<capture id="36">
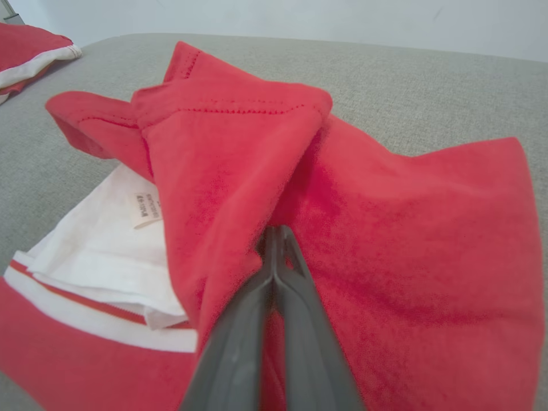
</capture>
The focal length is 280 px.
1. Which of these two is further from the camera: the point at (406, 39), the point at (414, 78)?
The point at (406, 39) is more distant.
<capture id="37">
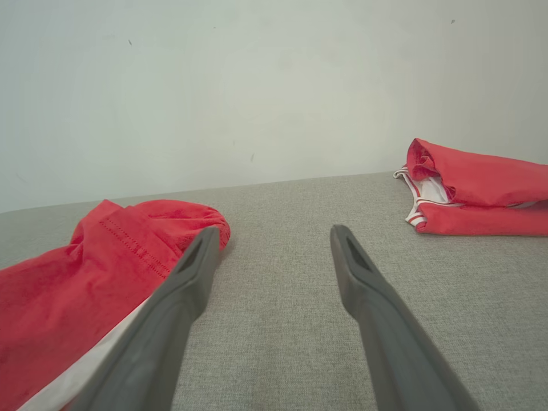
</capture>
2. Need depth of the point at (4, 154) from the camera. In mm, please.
Its depth is about 663 millimeters.
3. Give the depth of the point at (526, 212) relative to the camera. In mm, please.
Looks like 251 millimeters.
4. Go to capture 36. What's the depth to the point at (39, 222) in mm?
185 millimeters, roughly.
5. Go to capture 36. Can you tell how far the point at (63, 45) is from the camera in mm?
Roughly 412 millimeters.
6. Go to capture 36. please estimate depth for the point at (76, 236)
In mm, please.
Around 136 millimeters.
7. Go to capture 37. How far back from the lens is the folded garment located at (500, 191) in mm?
It's roughly 259 millimeters from the lens.
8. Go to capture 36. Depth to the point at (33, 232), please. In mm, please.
Depth: 181 millimeters.
